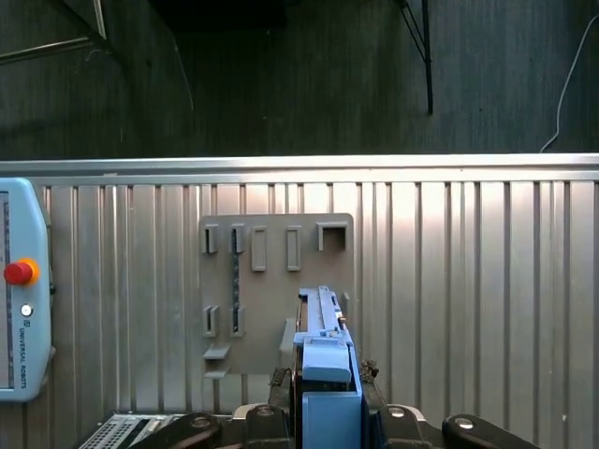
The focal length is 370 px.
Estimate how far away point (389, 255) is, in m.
0.50
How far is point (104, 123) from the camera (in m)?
1.31
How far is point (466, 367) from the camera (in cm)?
49.9
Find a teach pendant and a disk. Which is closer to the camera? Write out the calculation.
Teach pendant: at (20, 290), depth ≈ 47.0 cm
Disk: at (322, 373), depth ≈ 13.2 cm
Comparison: 13.2 < 47.0
Answer: disk
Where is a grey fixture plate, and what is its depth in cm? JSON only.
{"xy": [276, 281], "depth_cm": 49.4}
